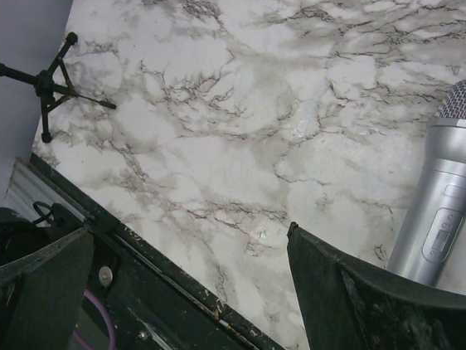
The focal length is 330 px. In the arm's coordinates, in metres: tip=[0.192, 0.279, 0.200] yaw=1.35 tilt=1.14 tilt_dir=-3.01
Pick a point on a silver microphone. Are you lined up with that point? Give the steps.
Silver microphone: pixel (437, 209)
Going straight down, the gripper lands at: (320, 237)
Error right in the picture: about 0.091 m
Error up in the picture: about 0.016 m
Picture right, in the arm's axes = (cos(yaw), sin(yaw)) = (cos(1.35), sin(1.35)) = (0.219, 0.976)
Picture up, in the arm's axes = (-sin(yaw), cos(yaw)) = (-0.976, 0.219)
Move = error right * picture right + error up * picture up = 0.091 * (0.219, 0.976) + 0.016 * (-0.976, 0.219) = (0.004, 0.092) m
Goal = tip + move = (0.192, 0.279) + (0.004, 0.092) = (0.196, 0.371) m
Length of the move = sqrt(0.004^2 + 0.092^2) = 0.092 m
Lined up (within 0.02 m)? 0.092 >= 0.02, so no
